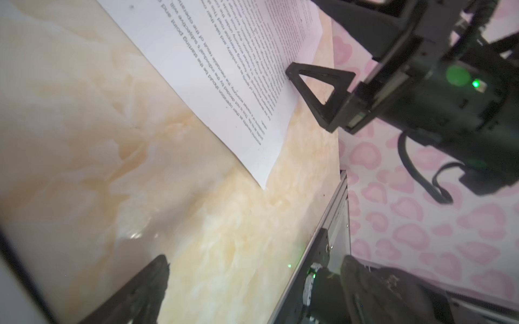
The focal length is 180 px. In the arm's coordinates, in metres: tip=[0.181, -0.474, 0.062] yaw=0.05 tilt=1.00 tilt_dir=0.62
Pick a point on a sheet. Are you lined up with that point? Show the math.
Sheet: pixel (220, 47)
Where the gripper would land, going straight down: (194, 242)
Gap right in the image ~ 0.021 m
Gap up in the image ~ 0.133 m
Image right, in the arm's axes = (cos(yaw), sin(yaw)) = (cos(0.05), sin(0.05)) = (0.999, 0.050)
Image up, in the arm's axes = (-sin(yaw), cos(yaw)) = (-0.050, 0.999)
Move = gap right * image right + gap up * image up = 0.021 * (0.999, 0.050) + 0.133 * (-0.050, 0.999) = (0.014, 0.134) m
Target = tip + move = (0.181, -0.474) + (0.014, 0.134) = (0.195, -0.340) m
Length of the move = sqrt(0.014**2 + 0.134**2) = 0.135 m
Lined up (within 0.02 m)? 0.135 >= 0.02, so no
